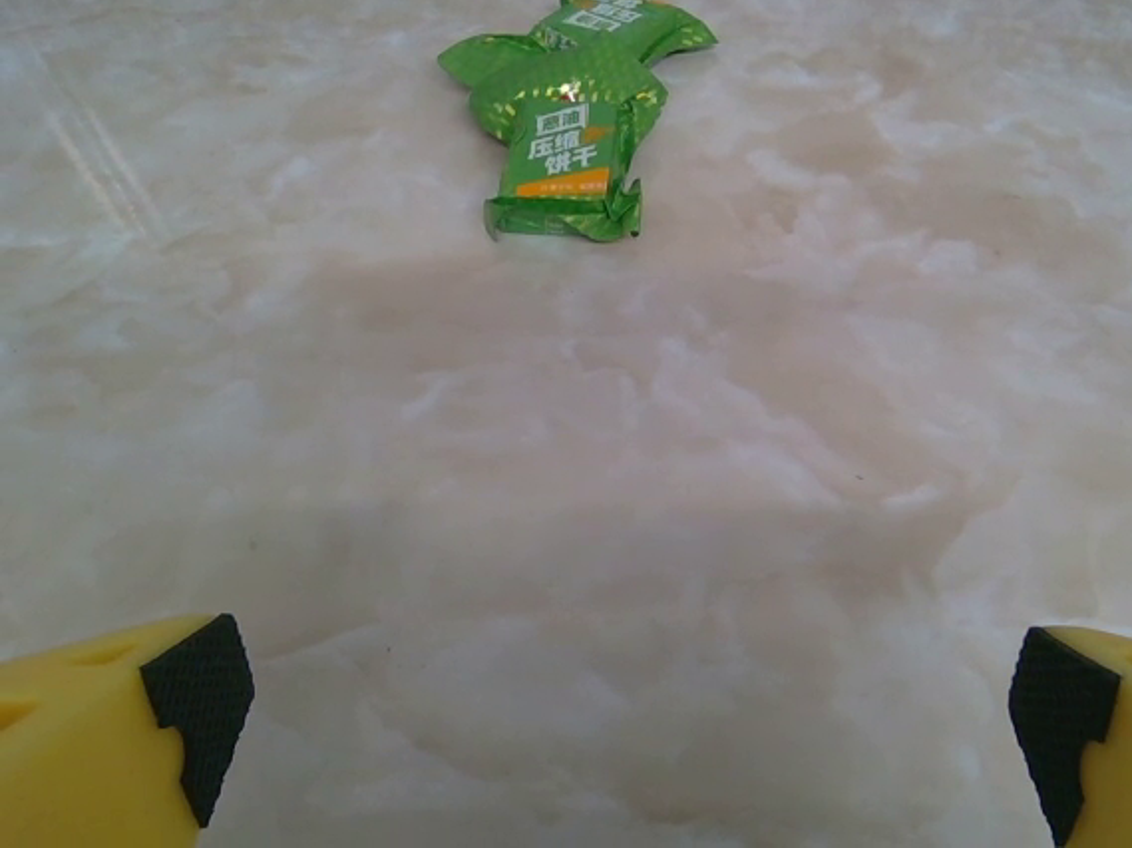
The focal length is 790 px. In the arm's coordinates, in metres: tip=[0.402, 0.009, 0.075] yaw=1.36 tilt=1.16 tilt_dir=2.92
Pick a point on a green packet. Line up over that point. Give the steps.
Green packet: pixel (571, 150)
Going straight down, the gripper lands at: (615, 789)
Offset right in the picture ≈ -0.017 m
Offset up in the picture ≈ 0.163 m
Picture right, in the arm's axes = (cos(yaw), sin(yaw)) = (cos(1.36), sin(1.36)) = (0.209, 0.978)
Picture up, in the arm's axes = (-sin(yaw), cos(yaw)) = (-0.978, 0.209)
Move = offset right × picture right + offset up × picture up = -0.017 × (0.209, 0.978) + 0.163 × (-0.978, 0.209) = (-0.163, 0.017) m
New position = tip + move = (0.402, 0.009) + (-0.163, 0.017) = (0.239, 0.026) m
Distance to move = √((-0.163)² + 0.017²) = 0.164 m
Already lined up (within 0.02 m)? 0.164 ≥ 0.02, so no
